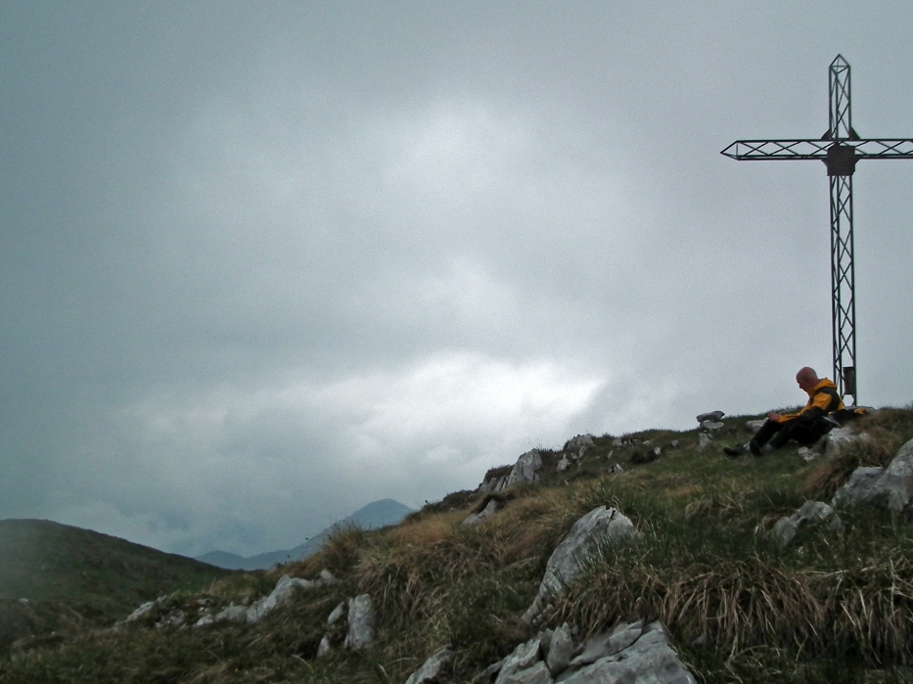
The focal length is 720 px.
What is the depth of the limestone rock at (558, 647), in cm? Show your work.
Edges: (548, 630), (561, 672)
Real size ≈ 31.6 cm
Size in pixels = √((561 - 548)² + (672 - 630)²) = 44 px
Depth = focal length × real size / size in pixels = 720 × 31.6 / 44 = 517.1 cm
